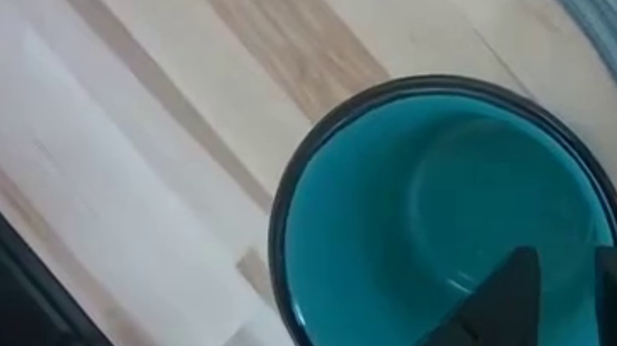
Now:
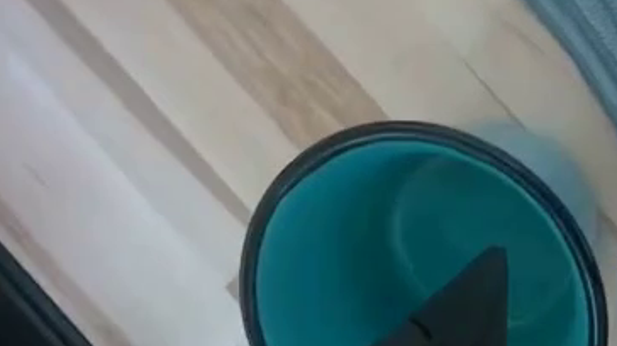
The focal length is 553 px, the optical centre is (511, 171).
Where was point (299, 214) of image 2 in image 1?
[326, 172]
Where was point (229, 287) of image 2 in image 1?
[240, 265]
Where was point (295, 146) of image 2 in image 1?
[312, 121]
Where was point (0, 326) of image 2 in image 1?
[2, 304]
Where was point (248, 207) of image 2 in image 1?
[262, 183]
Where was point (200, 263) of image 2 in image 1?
[210, 240]
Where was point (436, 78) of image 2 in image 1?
[454, 57]
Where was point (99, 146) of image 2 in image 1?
[112, 122]
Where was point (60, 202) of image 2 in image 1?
[69, 178]
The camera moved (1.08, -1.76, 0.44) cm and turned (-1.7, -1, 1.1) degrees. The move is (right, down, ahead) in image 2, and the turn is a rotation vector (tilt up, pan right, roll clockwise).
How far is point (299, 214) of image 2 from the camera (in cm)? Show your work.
In image 1: (326, 172)
Lens distortion: small
Without the rotation = (326, 172) rotated by (1.7, 1, -1.1) degrees = (337, 159)
Parallax in y = 159 − 214 = -55 px
Pixels from centre = 159 − 171 = -12 px
Depth = (focal length × move down − pixels from centre × move ahead) / parallax = (553 × (-1.76) − (-12) × 0.44) / (-55) = (-973.28 − (-5.28)) / (-55) = -968 / (-55) = 17.6 cm
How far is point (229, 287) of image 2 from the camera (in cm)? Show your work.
In image 1: (240, 265)
Lens distortion: small
Without the rotation = (240, 265) rotated by (1.7, 1, -1.1) degrees = (255, 253)
Parallax in y = 253 − 287 = -34 px
Pixels from centre = 253 − 171 = 82 px
Depth = (focal length × move down − pixels from centre × move ahead) / parallax = (553 × (-1.76) − 82 × 0.44) / (-34) = (-973.28 − 36.08) / (-34) = -1009.36 / (-34) = 29.7 cm
